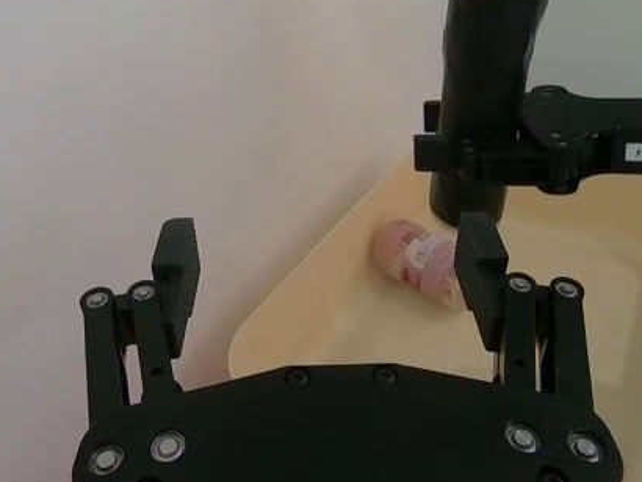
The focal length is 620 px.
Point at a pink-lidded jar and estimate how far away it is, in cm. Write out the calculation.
Pixel: (412, 255)
Edge pixels: (411, 287), (438, 235)
Size in the image = sqrt((438 - 411)^2 + (287 - 235)^2) = 59 px
Real size: about 4.7 cm
Distance = focal length * real size / size in the image = 620 * 4.7 / 59 = 49.4 cm
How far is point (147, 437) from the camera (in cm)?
10.7
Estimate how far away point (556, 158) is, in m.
0.275
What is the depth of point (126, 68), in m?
0.288
